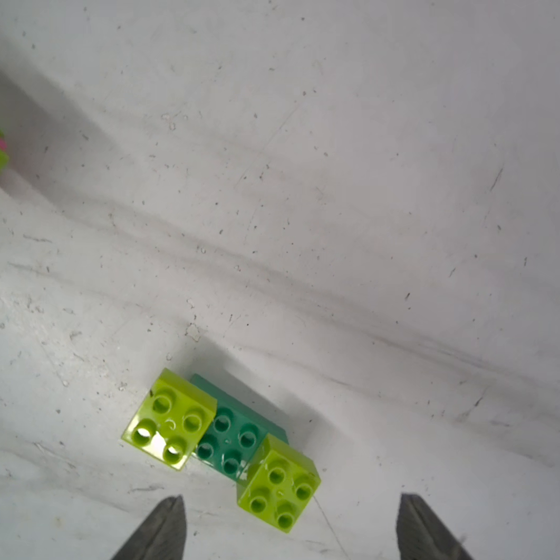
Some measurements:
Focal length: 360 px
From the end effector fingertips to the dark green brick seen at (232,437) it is 10 centimetres.
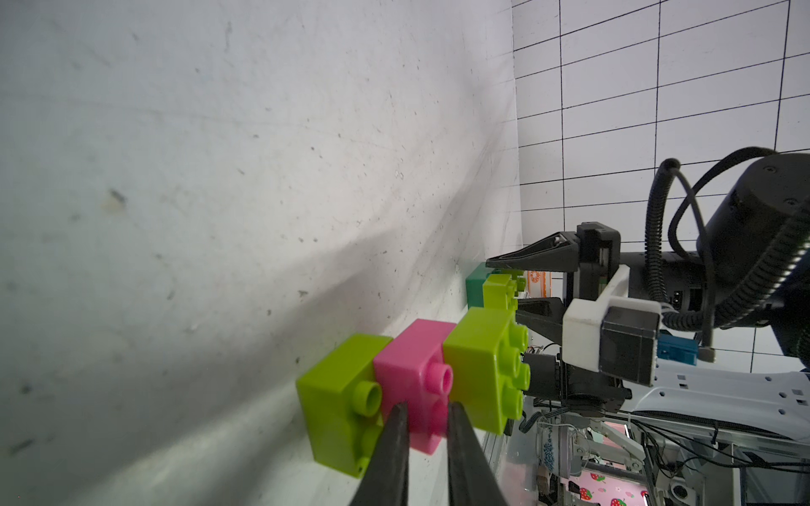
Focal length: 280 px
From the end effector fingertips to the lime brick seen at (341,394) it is 3 centimetres.
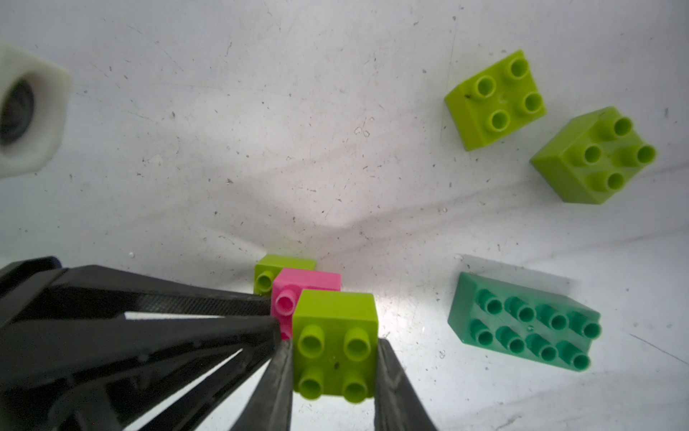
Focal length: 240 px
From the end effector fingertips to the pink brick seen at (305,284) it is 3 centimetres.
